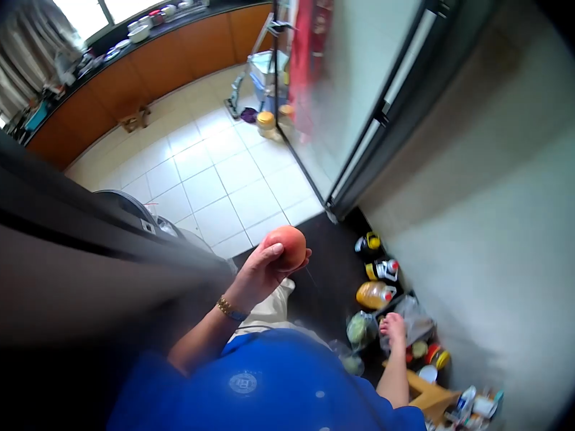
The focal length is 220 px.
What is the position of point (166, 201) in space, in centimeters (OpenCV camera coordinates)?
(-98.7, -11.8, 162.5)

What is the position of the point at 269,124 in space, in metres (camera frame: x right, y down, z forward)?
(-0.142, -0.766, 1.752)

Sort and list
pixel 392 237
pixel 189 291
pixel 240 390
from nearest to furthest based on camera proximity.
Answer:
pixel 240 390 < pixel 189 291 < pixel 392 237

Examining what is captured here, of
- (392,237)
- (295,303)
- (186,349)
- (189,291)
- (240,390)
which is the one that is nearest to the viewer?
(240,390)

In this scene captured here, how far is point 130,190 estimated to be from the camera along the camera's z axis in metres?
1.596

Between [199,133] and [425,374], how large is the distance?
103.52 inches

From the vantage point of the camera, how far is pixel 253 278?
37.4 cm

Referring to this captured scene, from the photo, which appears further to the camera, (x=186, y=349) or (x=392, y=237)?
(x=392, y=237)

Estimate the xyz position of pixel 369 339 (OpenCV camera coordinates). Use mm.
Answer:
(548, 804, 1219)

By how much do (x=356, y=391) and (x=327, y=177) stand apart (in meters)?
1.456

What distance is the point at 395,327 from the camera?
59.1 centimetres

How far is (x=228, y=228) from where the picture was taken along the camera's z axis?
5.079ft

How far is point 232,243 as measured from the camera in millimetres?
1527

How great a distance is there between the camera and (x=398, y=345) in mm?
521

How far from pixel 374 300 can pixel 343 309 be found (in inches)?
11.58

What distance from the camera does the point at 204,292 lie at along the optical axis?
934 mm

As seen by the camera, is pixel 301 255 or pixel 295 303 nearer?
pixel 301 255

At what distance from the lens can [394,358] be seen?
0.478 m

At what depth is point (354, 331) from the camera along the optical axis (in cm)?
126.7

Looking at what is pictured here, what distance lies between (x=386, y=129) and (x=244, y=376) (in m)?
0.820

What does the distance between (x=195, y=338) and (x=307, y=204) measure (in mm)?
1346

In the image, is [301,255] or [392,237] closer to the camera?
[301,255]

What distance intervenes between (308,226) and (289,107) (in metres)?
0.903
